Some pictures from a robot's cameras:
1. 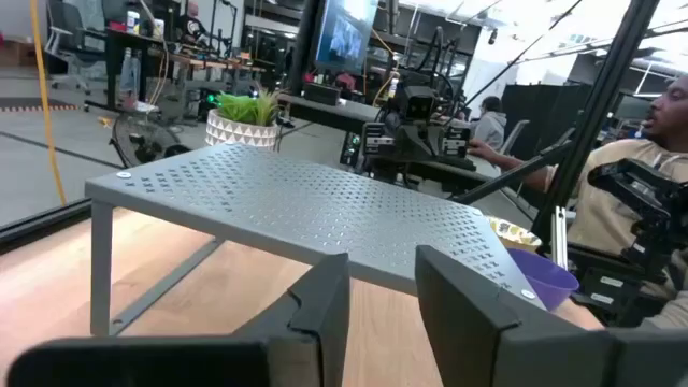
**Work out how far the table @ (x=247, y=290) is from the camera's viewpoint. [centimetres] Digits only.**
38.1

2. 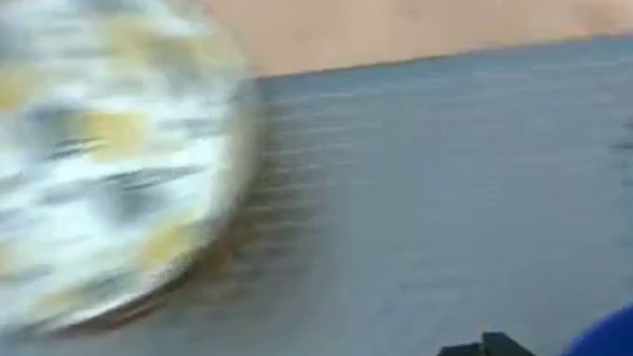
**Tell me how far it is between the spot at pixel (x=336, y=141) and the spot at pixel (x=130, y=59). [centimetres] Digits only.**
8.1

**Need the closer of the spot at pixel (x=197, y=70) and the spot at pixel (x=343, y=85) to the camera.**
spot at pixel (x=197, y=70)

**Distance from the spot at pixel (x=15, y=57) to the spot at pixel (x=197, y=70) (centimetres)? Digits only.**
6.5

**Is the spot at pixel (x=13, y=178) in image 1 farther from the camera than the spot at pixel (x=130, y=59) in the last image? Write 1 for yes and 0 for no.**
1

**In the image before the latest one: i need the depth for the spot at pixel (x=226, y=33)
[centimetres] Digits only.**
400.0

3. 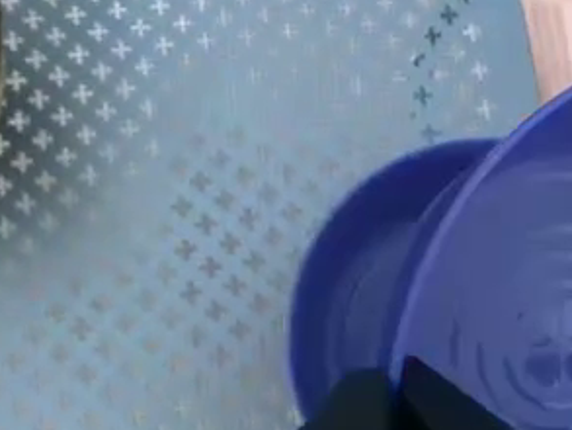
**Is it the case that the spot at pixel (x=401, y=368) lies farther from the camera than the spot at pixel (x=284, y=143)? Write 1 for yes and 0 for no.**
0

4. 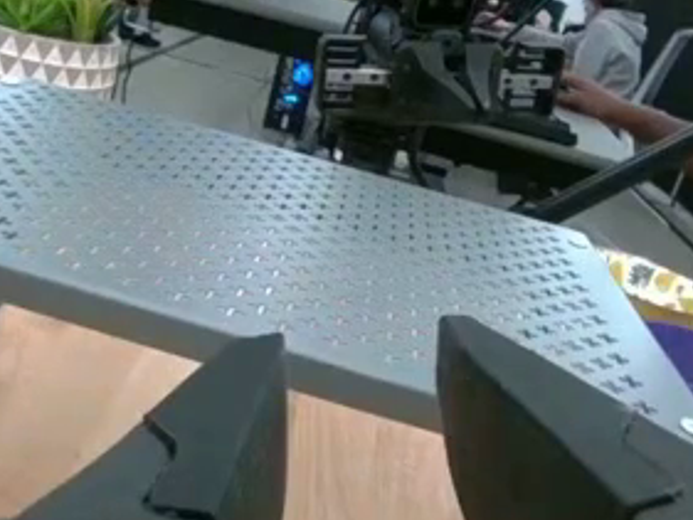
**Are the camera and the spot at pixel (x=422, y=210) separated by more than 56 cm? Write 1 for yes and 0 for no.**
0

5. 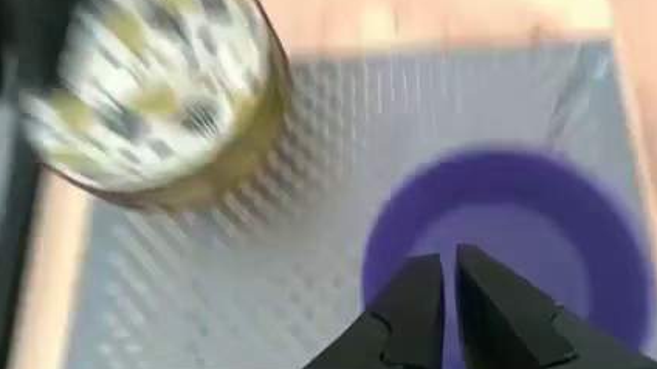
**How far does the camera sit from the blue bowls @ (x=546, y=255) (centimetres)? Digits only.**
22.5

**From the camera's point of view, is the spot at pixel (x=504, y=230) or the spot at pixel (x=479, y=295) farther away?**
spot at pixel (x=504, y=230)

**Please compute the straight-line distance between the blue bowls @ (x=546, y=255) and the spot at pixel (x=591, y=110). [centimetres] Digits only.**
9.6

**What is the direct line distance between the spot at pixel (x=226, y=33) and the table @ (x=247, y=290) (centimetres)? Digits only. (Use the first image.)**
432.6

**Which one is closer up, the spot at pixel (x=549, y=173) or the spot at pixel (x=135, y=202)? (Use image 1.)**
spot at pixel (x=135, y=202)

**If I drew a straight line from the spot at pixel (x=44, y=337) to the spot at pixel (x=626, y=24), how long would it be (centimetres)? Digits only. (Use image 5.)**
57.0

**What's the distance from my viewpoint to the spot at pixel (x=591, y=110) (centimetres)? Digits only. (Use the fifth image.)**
26.5

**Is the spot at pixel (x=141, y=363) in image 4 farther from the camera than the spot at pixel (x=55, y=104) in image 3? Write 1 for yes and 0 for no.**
1

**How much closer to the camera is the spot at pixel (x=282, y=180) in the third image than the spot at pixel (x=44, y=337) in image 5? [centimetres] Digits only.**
20.8

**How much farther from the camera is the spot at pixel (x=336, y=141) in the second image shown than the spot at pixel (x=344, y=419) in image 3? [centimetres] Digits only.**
17.8

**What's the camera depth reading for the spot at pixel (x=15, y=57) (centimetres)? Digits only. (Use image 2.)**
23.7

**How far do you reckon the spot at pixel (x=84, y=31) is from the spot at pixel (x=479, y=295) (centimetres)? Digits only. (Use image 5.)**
25.9

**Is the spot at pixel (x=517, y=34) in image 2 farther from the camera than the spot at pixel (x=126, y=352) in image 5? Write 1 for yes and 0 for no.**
1

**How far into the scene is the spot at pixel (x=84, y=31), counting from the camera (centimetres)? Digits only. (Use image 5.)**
27.0

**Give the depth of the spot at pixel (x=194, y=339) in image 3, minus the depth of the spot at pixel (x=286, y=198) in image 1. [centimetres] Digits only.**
-6.4

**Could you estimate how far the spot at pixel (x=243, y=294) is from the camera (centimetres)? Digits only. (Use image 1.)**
37.6

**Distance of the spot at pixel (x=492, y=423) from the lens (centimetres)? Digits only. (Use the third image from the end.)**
7.5

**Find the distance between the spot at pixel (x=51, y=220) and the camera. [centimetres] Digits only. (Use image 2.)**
24.2

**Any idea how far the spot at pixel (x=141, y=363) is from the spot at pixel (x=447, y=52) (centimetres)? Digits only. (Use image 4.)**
29.7

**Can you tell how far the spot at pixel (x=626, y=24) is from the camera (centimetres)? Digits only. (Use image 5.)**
42.2

